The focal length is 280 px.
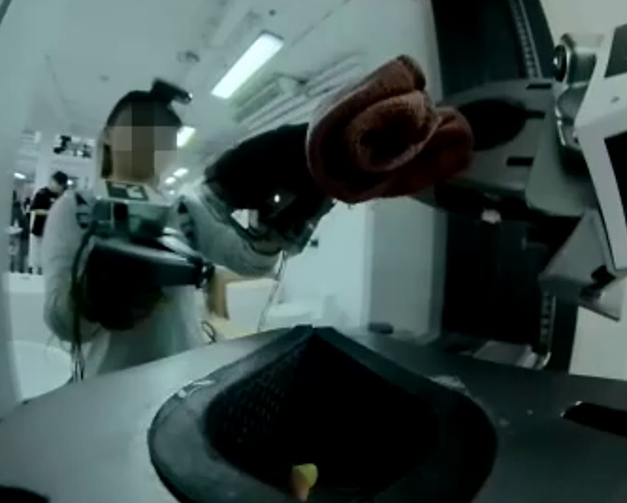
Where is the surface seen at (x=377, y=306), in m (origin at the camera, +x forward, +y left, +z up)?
(0.726, -0.161, -0.141)

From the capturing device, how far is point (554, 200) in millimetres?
91

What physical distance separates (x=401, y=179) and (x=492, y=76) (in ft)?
1.545

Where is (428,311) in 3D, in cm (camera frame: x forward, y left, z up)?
(57.4, -23.4, -12.9)

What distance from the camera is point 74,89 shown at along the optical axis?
2.581 m

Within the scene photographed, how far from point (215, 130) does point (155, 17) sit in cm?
224.5

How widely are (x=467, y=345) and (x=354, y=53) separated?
2571 mm

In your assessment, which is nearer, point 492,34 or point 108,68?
point 492,34

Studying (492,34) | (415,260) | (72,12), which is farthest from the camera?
(72,12)

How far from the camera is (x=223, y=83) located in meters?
2.254

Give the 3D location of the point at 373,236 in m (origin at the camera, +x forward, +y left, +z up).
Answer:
(0.731, -0.156, 0.037)

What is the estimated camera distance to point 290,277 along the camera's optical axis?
3762 mm

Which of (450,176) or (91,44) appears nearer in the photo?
(450,176)

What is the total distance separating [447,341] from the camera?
48.3 cm

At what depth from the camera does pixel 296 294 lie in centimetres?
364.0

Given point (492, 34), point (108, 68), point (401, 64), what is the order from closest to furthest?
point (401, 64), point (492, 34), point (108, 68)

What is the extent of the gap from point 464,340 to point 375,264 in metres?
0.302

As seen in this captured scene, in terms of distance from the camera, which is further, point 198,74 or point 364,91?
point 198,74

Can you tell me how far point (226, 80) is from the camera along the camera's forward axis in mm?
2190

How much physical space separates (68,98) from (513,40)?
188.12 inches

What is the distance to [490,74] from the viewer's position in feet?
1.295

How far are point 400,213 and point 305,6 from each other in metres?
1.926

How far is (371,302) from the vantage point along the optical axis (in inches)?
29.39
